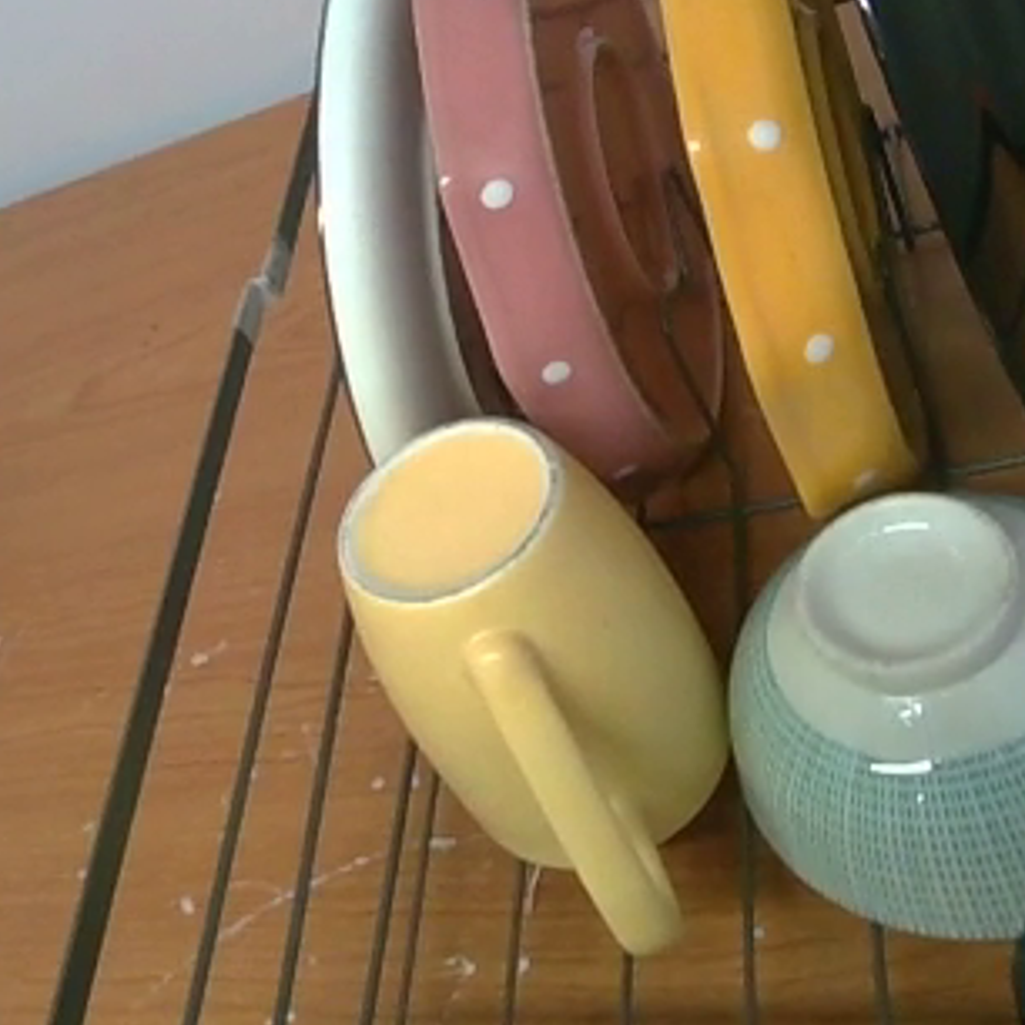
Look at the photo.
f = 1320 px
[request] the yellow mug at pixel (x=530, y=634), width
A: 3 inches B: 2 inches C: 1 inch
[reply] A: 3 inches
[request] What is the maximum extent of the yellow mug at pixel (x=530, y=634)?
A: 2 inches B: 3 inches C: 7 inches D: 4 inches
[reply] D: 4 inches
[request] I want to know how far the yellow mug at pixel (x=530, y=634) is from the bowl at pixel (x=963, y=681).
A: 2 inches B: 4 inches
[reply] B: 4 inches
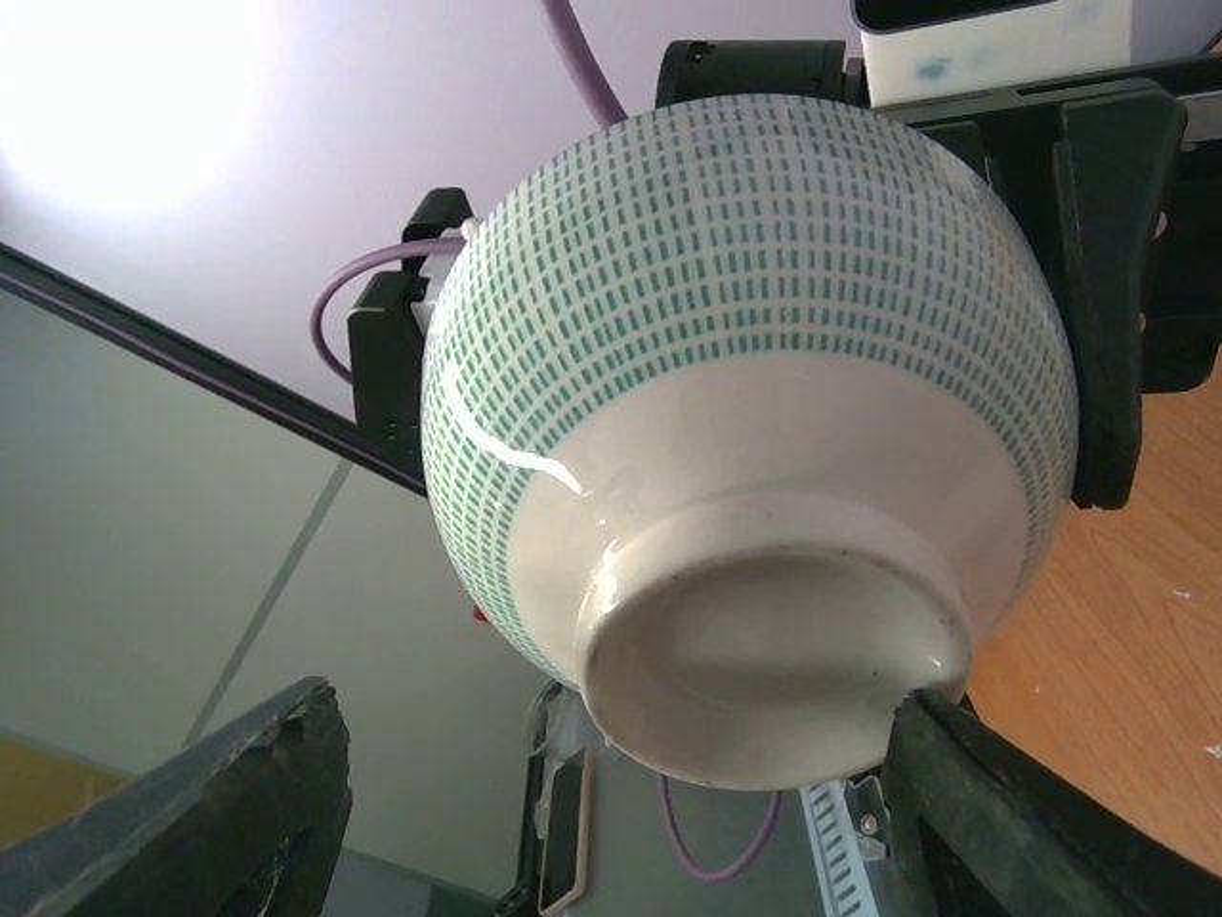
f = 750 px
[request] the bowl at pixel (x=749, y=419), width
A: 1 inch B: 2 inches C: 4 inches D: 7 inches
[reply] C: 4 inches
